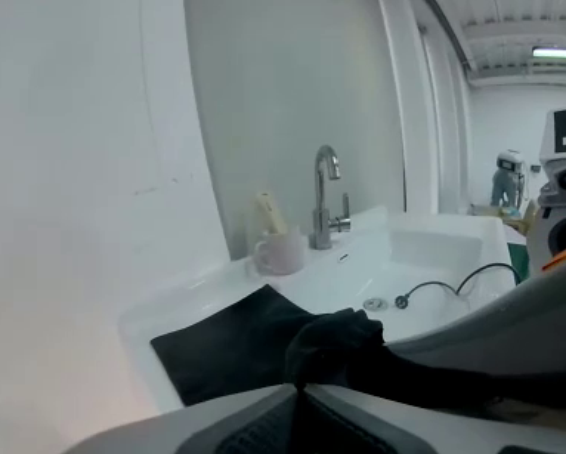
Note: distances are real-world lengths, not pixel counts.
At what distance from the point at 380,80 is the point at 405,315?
1.422m

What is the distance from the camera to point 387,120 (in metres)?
1.314

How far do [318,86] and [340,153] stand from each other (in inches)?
11.25

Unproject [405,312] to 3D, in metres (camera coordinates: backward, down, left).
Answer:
(-0.467, 0.199, -0.300)

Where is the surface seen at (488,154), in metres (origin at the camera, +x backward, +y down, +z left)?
(-2.564, -1.225, -2.937)

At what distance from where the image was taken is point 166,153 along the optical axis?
399mm

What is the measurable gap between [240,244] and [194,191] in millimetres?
230

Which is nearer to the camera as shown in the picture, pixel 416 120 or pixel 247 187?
pixel 247 187

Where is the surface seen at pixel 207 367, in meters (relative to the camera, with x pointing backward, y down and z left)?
(-0.227, 0.164, 0.094)

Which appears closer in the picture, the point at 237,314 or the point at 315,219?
the point at 237,314

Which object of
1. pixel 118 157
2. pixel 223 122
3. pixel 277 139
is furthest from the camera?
pixel 277 139

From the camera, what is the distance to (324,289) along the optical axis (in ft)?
1.649

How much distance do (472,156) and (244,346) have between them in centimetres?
392.6

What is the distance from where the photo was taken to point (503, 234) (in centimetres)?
49.2

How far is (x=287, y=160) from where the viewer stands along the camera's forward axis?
74.5cm

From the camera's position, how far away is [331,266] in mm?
536

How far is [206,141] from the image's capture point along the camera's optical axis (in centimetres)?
55.9

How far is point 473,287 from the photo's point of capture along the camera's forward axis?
337mm

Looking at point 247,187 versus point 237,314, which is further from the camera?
point 247,187

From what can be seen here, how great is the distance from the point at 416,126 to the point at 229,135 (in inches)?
58.37

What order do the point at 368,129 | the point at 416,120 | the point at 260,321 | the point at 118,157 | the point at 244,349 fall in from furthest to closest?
the point at 416,120
the point at 368,129
the point at 118,157
the point at 260,321
the point at 244,349

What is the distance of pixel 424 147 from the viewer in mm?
1471

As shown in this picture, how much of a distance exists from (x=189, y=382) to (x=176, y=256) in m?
0.258
